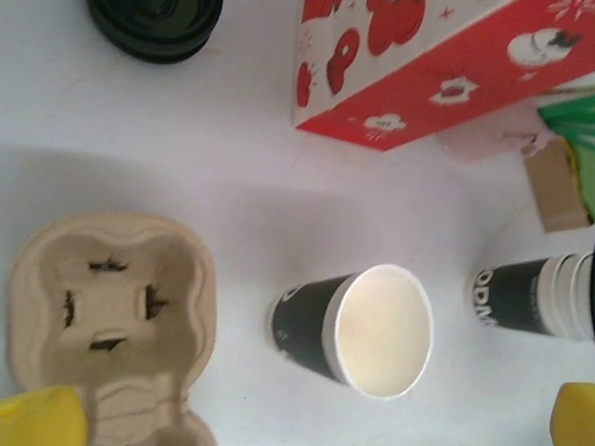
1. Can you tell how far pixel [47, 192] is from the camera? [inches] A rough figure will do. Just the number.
12
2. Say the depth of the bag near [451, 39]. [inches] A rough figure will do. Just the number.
11
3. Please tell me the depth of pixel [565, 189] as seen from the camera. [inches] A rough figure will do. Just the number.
23
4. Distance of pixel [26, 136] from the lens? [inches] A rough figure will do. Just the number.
12
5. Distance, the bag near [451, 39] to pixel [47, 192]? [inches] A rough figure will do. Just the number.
11
